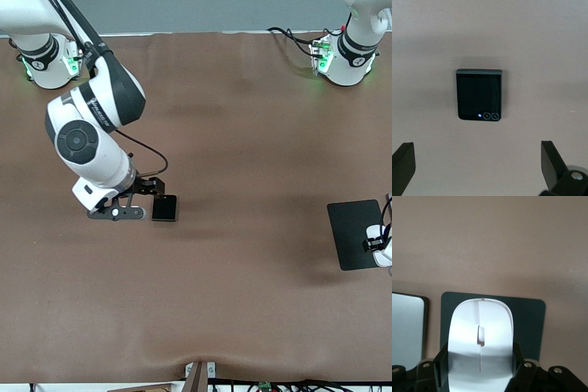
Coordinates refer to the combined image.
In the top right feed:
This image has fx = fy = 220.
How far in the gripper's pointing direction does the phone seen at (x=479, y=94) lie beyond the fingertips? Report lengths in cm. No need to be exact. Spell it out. seventeen centimetres
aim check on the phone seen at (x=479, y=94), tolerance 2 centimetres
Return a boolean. true
